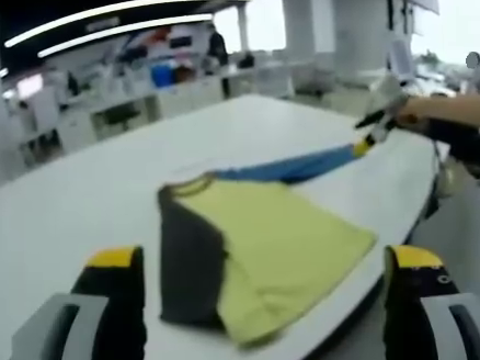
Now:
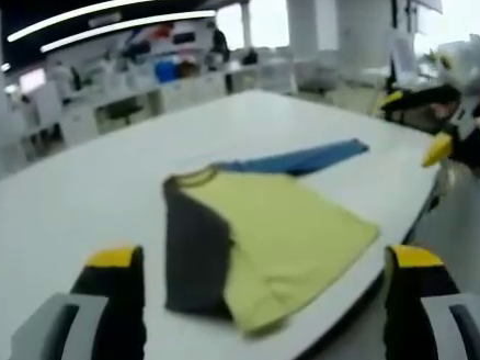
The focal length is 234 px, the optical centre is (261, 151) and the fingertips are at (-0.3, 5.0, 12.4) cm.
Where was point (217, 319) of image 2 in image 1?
[211, 331]
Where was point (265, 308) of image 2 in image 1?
[259, 321]
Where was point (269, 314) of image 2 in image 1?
[262, 326]
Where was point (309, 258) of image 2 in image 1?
[304, 269]
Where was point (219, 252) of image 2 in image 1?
[213, 264]
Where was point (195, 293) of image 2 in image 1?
[189, 305]
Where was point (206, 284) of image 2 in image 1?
[199, 296]
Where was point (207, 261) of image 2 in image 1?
[201, 273]
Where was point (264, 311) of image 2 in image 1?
[258, 323]
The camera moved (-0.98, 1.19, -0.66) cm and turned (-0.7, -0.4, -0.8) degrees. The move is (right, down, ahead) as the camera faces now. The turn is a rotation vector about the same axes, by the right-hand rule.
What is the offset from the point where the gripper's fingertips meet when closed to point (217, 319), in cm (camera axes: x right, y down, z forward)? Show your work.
Same point in image 1: (211, 331)
Lens distortion: too large to triangulate
Depth by eye: about 25.5 cm
Right of the camera: about -6.1 cm
Down from the camera: about 23.1 cm
From the fingertips = (right, down, depth) - fingertips = (-6.1, 23.1, 25.5) - (-0.3, 5.0, 12.4) = (-5.8, 18.1, 13.1) cm
If I closed now, would that point be between the fingertips? no
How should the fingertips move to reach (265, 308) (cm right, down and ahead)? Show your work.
Same point in image 1: (259, 321)
Lens distortion: too large to triangulate
Depth by eye: about 25.8 cm
Right of the camera: about 0.5 cm
Down from the camera: about 20.9 cm
From the fingertips = (right, down, depth) - fingertips = (0.5, 20.9, 25.8) - (-0.3, 5.0, 12.4) = (0.8, 15.9, 13.4) cm
If I closed now, would that point be between the fingertips? no
